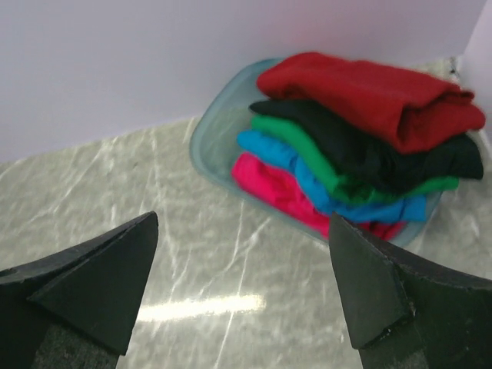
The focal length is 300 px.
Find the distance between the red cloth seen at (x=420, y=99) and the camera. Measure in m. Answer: 0.328
